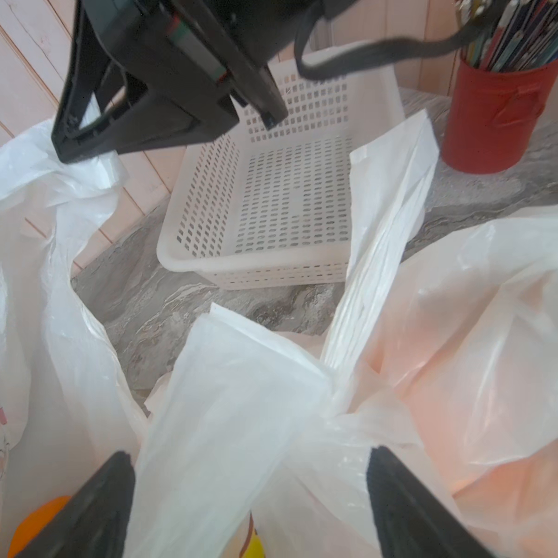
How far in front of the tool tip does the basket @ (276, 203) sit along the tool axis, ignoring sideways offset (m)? ~0.39 m
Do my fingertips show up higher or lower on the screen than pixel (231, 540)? higher
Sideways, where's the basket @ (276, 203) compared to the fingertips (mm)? 36 mm to the right
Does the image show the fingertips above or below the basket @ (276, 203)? below
